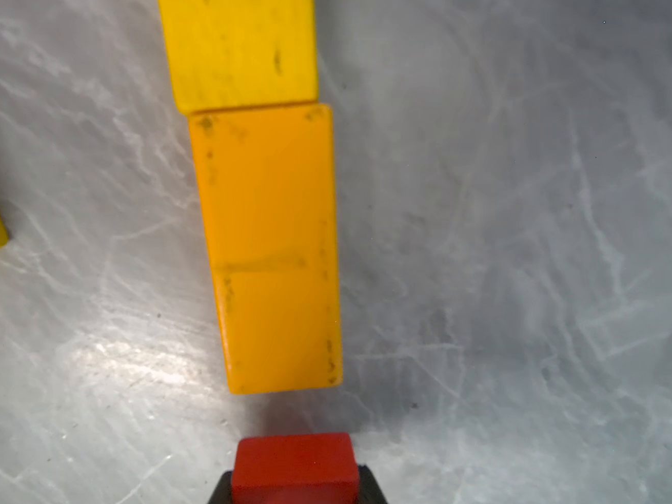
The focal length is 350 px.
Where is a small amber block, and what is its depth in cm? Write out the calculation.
Position in the image: (264, 154)
Endpoints: (259, 110), (283, 389)
Apparent span = √((283 - 259)² + (389 - 110)²) = 280 px
True span ≈ 6.0 cm
Depth = focal length × true span / apparent span = 350 × 6.0 / 280 = 7.5 cm
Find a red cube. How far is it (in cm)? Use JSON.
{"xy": [295, 477], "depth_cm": 8.3}
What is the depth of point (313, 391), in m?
0.105
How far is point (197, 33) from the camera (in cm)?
6.5
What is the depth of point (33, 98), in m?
0.080
